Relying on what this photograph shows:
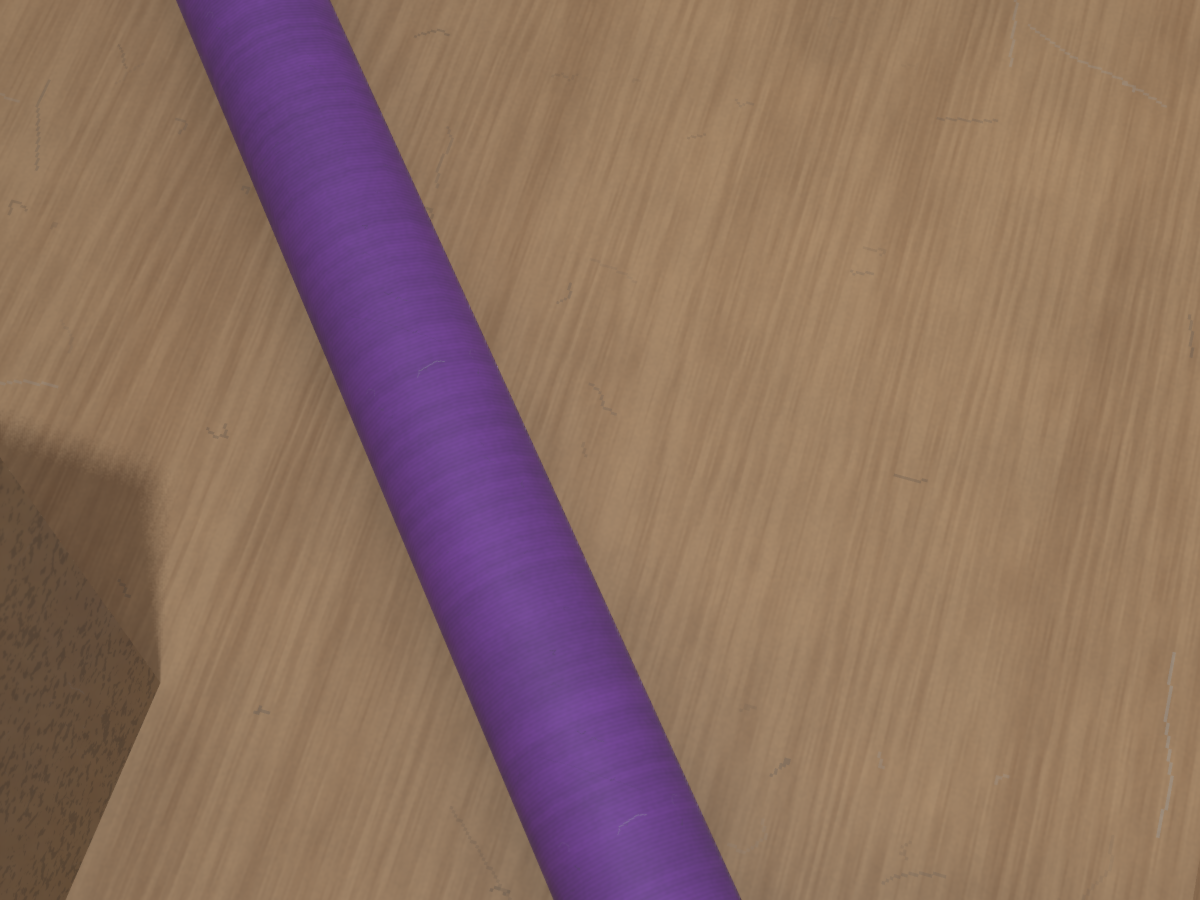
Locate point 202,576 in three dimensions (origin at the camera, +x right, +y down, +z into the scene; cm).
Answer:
(-6.4, 2.0, 31.2)

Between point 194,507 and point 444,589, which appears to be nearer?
point 444,589

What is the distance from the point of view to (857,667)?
307 mm

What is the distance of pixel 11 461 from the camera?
320mm

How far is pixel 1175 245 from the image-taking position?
1.109 feet

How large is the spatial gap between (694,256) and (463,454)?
0.07m

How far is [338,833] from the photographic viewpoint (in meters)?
0.30

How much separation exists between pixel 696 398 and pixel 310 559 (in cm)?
7.0

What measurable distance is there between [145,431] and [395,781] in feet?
0.24

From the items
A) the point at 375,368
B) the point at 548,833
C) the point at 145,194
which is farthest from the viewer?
the point at 145,194

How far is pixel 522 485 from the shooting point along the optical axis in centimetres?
29.4

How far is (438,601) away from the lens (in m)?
0.29

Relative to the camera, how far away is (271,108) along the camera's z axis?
1.048 feet

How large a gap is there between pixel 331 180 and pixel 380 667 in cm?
7.9

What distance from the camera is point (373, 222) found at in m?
0.31

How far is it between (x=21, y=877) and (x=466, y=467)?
8.6cm

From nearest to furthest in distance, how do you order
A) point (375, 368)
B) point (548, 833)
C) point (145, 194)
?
point (548, 833) → point (375, 368) → point (145, 194)

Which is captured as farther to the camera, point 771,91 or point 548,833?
point 771,91

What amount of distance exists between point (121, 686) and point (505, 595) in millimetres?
59

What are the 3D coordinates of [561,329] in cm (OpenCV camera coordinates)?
(-0.7, -2.1, 33.1)

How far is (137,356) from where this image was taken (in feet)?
1.08

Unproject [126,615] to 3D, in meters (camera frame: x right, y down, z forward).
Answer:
(-0.076, 0.027, 0.310)

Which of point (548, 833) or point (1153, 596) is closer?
point (548, 833)
